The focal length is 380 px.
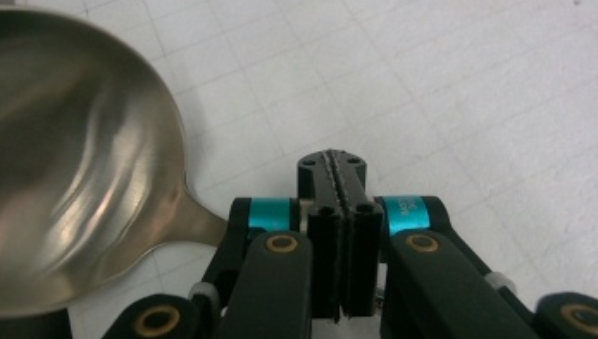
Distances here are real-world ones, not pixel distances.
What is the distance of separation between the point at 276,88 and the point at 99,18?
0.273 feet

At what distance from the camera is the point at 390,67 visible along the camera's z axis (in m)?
0.132

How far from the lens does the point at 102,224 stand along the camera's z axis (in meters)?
0.111

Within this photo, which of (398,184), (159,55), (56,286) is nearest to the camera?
(56,286)

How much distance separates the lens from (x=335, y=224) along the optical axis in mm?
73

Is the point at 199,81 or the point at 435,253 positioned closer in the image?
the point at 435,253

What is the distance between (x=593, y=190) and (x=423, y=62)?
0.212ft

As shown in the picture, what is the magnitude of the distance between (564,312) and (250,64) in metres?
0.115

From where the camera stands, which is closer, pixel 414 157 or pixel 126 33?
pixel 414 157

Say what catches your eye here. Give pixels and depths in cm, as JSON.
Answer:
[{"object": "shiny bowl", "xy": [35, 160], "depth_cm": 11.2}]

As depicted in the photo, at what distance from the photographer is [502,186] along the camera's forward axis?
113 millimetres

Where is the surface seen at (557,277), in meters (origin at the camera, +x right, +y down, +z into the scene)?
(0.069, 0.029, 0.102)

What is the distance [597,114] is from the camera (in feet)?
0.395

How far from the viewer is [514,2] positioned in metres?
0.142

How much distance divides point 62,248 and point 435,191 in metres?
0.104

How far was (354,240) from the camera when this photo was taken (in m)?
0.074

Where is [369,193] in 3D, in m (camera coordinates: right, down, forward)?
(0.021, 0.007, 0.113)

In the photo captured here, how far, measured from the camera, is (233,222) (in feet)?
0.269
